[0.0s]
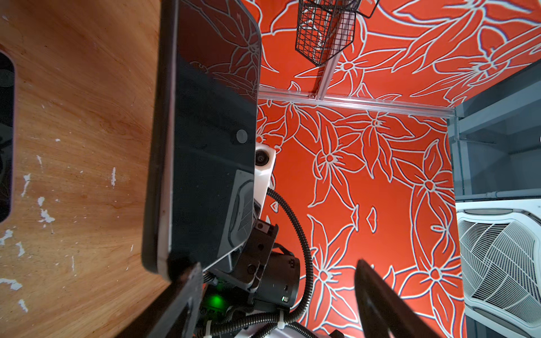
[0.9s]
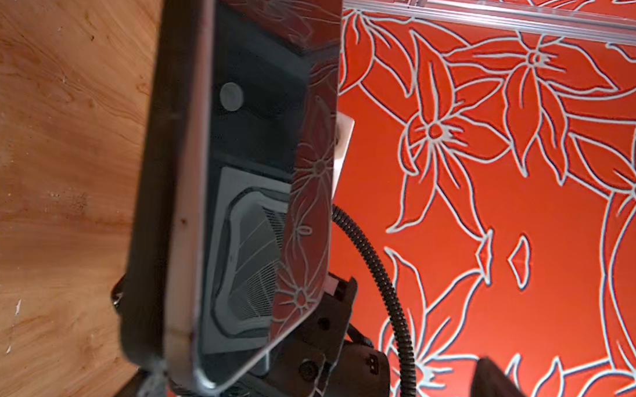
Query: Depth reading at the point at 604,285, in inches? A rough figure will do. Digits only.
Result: 28
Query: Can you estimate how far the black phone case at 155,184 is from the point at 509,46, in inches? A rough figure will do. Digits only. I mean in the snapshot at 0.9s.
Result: 33
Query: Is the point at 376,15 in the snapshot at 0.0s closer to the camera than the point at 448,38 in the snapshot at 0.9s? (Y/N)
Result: Y
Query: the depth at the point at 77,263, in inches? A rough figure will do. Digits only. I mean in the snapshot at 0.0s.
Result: 10
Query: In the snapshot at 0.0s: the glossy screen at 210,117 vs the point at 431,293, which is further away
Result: point at 431,293
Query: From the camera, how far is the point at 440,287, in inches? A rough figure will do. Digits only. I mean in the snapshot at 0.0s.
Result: 26
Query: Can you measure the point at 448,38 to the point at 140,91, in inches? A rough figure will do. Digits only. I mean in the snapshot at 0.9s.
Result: 23
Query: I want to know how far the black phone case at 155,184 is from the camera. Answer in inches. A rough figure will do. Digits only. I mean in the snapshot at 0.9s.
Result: 3
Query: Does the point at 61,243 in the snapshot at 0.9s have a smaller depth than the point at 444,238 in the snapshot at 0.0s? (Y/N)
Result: Y
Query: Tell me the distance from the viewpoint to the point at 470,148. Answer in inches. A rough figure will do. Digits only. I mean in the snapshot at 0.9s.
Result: 29
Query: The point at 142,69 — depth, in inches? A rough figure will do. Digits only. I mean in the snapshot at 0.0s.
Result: 13
